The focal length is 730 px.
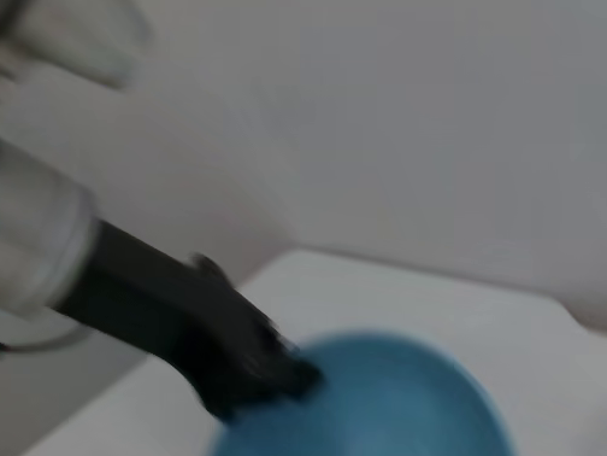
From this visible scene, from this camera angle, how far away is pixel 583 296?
549 millimetres

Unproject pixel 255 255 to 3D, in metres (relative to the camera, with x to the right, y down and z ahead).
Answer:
(-0.062, 0.035, 0.949)

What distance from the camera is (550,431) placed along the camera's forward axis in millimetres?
471

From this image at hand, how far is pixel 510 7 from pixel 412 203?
23.5cm

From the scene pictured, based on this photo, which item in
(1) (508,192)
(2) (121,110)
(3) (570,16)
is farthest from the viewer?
(2) (121,110)

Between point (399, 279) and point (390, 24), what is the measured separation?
292 millimetres

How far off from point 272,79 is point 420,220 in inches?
7.40

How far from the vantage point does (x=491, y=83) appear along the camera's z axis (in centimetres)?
48.0

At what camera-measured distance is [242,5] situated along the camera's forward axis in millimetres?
631

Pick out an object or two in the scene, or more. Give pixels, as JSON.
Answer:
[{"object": "bowl", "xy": [384, 430]}]

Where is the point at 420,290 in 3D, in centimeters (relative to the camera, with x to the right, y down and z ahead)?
(11.2, 5.9, 69.3)

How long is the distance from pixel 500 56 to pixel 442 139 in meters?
0.103

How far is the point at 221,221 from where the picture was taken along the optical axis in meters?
0.954

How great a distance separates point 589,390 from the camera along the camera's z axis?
48.7 centimetres

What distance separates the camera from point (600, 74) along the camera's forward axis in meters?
0.416

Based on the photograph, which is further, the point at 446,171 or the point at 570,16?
the point at 446,171

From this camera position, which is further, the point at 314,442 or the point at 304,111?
the point at 304,111

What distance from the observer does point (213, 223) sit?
97.5cm
